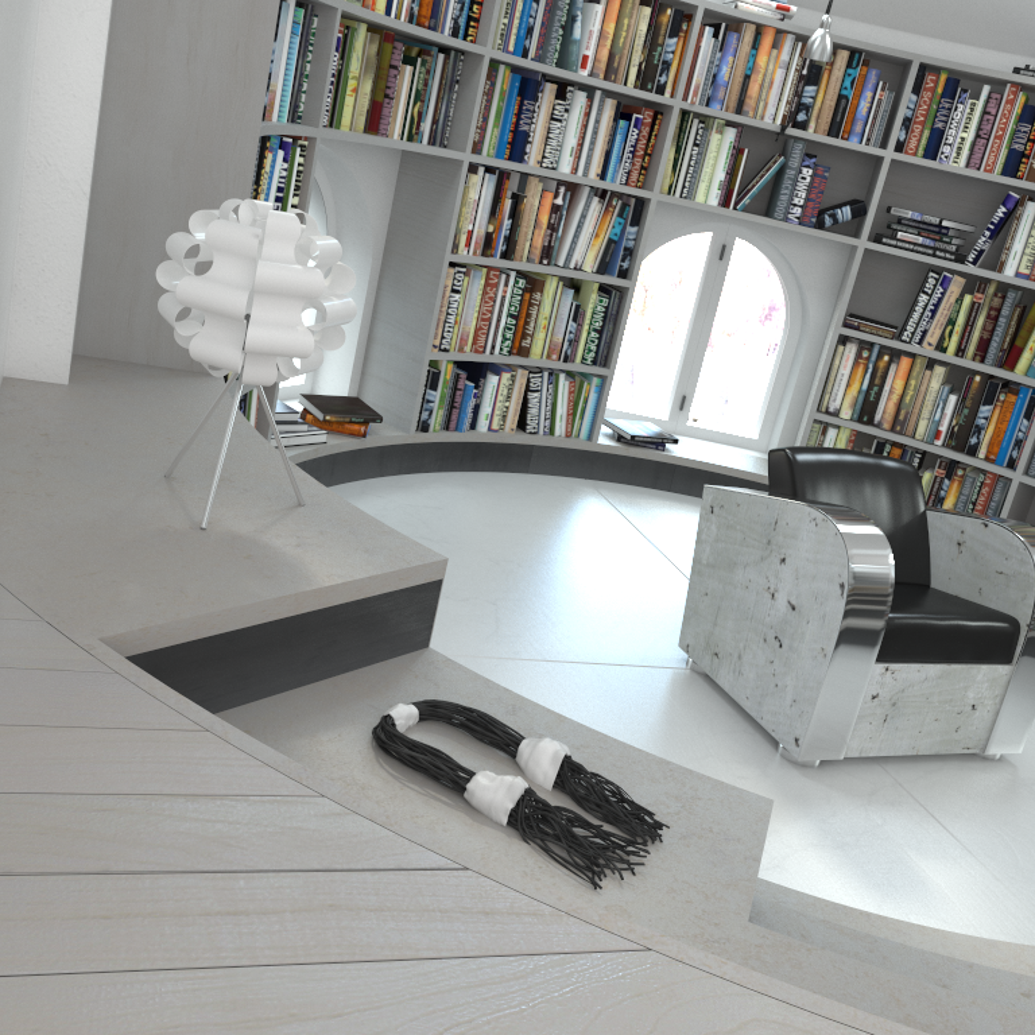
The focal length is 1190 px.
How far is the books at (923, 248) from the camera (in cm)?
523.8
